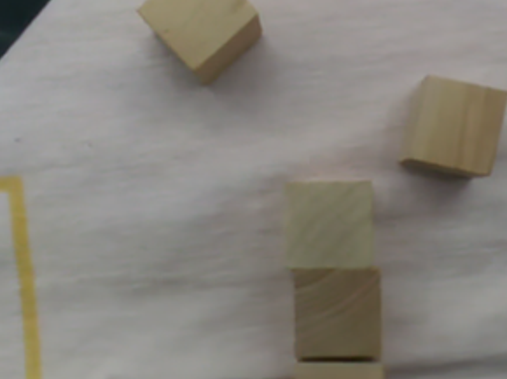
(1) which direction does the small block at <334, 292> have to move sideways to be centered in the pic?
[1] right
[2] left
Solution: 2
(2) Looking at the gripper camera image, is the small block at <334, 292> wider than 6cm?
[1] Yes
[2] No
Solution: 2
